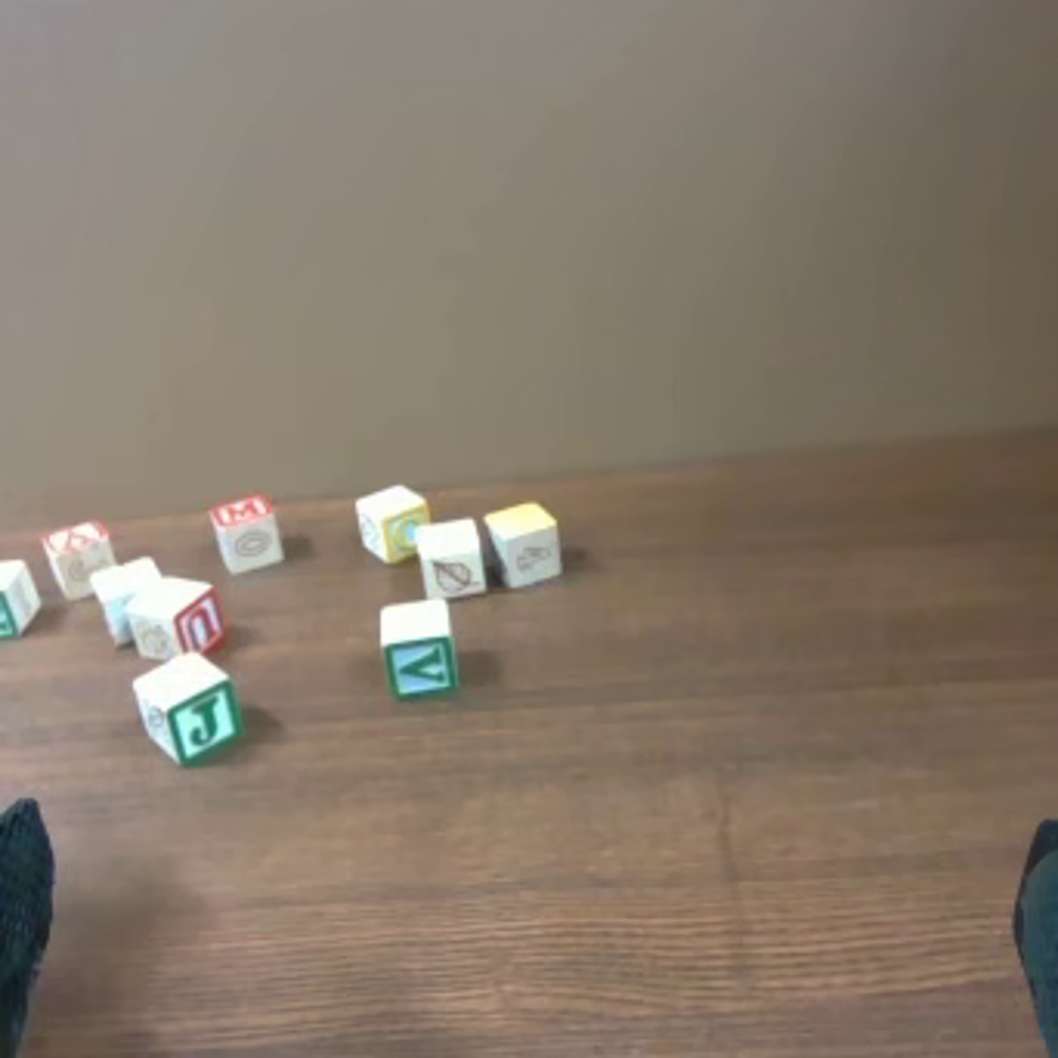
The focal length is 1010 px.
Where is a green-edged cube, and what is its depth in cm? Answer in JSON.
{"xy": [416, 638], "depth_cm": 43.1}
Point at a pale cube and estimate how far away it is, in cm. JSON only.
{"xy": [521, 527], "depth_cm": 51.4}
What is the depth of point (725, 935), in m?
0.312
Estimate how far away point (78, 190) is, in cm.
56.1
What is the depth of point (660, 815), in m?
0.362
